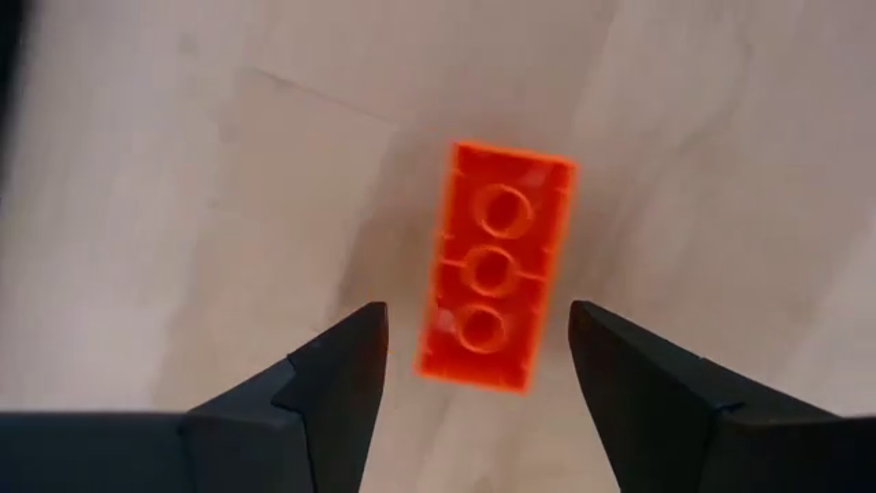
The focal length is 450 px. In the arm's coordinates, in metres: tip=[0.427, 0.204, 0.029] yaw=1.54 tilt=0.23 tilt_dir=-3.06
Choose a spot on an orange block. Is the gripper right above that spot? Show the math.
Orange block: at (496, 264)
Going straight down, the gripper lands at: (482, 326)
Offset right in the image ≈ 0.004 m
Offset up in the image ≈ 0.016 m
Image right, in the arm's axes = (cos(yaw), sin(yaw)) = (cos(1.54), sin(1.54)) = (0.031, 1.000)
Image up, in the arm's axes = (-sin(yaw), cos(yaw)) = (-1.000, 0.031)
Move = offset right × image right + offset up × image up = 0.004 × (0.031, 1.000) + 0.016 × (-1.000, 0.031) = (-0.016, 0.004) m
Target = tip + move = (0.427, 0.204) + (-0.016, 0.004) = (0.411, 0.208) m
Length of the move = √((-0.016)² + 0.004²) = 0.016 m
Lined up (within 0.02 m)? 0.016 < 0.02, so yes
